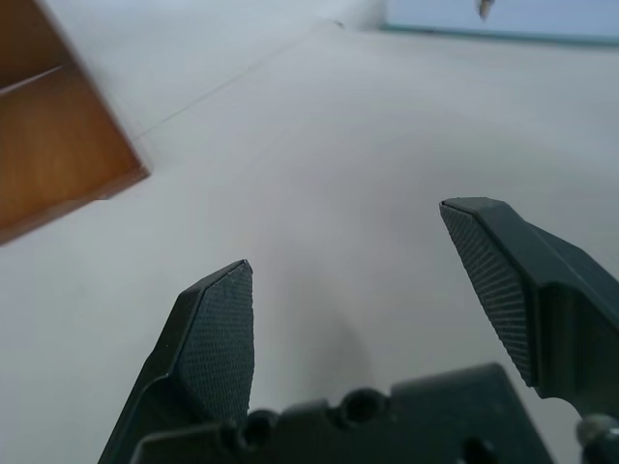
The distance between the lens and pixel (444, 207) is 9.8 cm.
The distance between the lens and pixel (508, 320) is 7.0 cm.
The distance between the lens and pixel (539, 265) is 6.4 cm.
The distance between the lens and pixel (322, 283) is 14.5 cm.
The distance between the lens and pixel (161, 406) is 6.4 cm.
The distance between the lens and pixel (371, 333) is 13.4 cm.
